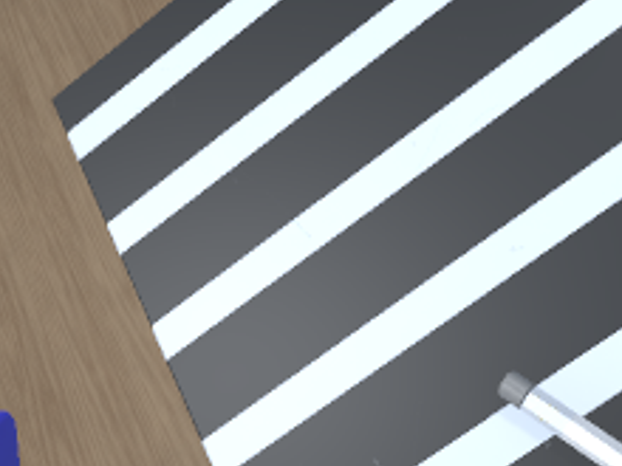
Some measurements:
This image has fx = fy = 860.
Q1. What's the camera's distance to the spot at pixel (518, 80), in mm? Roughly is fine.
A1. Roughly 347 mm from the viewpoint.

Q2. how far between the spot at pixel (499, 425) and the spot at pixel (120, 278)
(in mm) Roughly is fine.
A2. Looks like 1257 mm.

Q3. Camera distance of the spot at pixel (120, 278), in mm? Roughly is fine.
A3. That's 1524 mm.

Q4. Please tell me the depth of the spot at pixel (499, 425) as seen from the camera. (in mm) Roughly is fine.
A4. I'd say 330 mm.

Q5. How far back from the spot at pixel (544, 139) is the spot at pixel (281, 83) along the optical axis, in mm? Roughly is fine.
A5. I'd say 62 mm.

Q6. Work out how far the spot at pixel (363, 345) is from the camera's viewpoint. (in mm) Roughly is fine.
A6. 360 mm.

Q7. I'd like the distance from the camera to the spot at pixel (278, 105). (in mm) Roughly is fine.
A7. Estimated at 399 mm.

